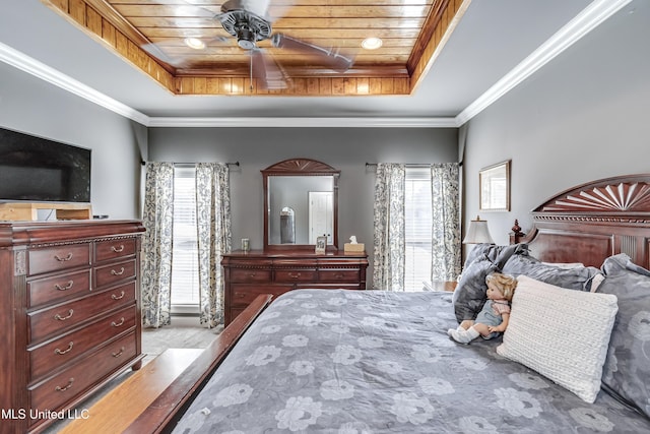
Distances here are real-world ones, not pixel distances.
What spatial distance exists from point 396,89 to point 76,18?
105 inches

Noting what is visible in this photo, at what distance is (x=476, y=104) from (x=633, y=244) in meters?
2.35

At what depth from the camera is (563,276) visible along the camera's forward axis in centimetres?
141

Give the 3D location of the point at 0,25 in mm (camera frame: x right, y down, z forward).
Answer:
(-2123, -1249, 1997)

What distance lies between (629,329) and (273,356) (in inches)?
51.6

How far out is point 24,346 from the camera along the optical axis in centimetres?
183

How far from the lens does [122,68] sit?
104 inches

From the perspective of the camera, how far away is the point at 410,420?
0.91 metres

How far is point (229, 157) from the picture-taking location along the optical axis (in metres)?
4.10

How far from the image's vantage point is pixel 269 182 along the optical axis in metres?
4.09

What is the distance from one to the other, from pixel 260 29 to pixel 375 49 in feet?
3.99

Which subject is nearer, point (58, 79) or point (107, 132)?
point (58, 79)

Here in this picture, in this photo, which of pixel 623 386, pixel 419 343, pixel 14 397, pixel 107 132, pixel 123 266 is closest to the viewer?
pixel 623 386

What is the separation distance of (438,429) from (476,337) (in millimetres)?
718

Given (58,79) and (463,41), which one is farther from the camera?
(58,79)

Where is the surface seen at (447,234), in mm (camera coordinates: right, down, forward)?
(1584, 223, 3951)

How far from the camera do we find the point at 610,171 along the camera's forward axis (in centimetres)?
174

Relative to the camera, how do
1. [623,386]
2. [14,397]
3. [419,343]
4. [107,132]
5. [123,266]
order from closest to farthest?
[623,386] → [419,343] → [14,397] → [123,266] → [107,132]

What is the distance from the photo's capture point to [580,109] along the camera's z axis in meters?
1.96

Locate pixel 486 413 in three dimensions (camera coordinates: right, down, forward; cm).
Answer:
(50, 61, 95)

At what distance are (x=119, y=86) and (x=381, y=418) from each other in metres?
3.60

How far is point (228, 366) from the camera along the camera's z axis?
1.25m
